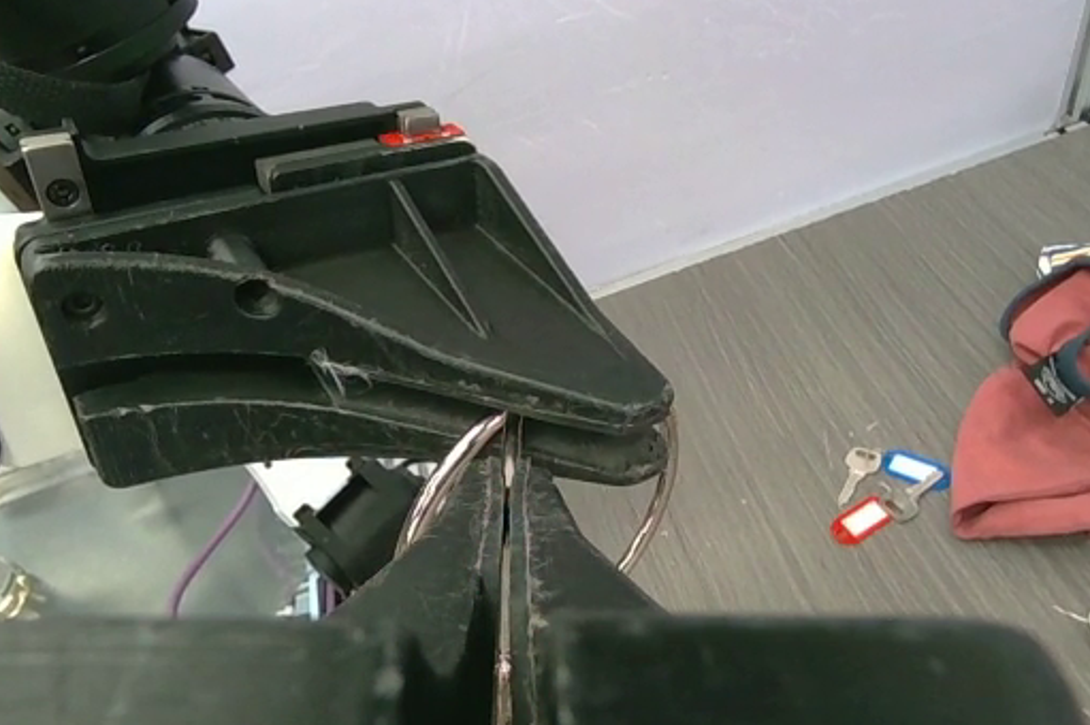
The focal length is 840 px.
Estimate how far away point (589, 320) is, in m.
0.171
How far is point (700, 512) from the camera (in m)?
0.642
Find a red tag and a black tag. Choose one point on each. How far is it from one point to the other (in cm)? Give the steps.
Red tag: at (869, 517), depth ≈ 60.2 cm
Black tag: at (1059, 399), depth ≈ 54.5 cm
Difference across the image ≈ 13.3 cm
Depth difference = 60.2 - 54.5 = 5.7 cm
Distance = √(difference across the image² + depth difference²) = √(13.3² + 5.7²) = 14.5 cm
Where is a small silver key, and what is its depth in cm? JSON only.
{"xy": [864, 459], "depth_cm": 63.4}
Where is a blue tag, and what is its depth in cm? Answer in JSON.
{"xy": [907, 468], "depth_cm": 61.7}
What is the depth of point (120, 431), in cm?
17.2
